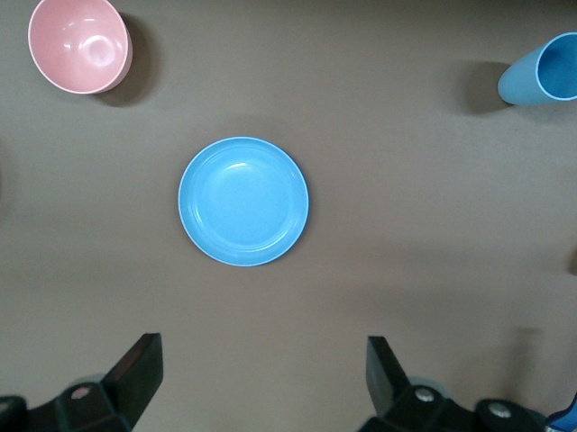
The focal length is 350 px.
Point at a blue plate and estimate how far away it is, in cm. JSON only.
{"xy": [243, 195], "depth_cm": 54.6}
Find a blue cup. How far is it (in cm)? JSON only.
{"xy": [547, 72], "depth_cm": 48.3}
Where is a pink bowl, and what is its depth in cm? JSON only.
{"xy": [78, 38], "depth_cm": 50.4}
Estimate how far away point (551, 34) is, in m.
0.506
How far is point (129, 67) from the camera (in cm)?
50.0
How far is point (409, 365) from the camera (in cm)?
58.9
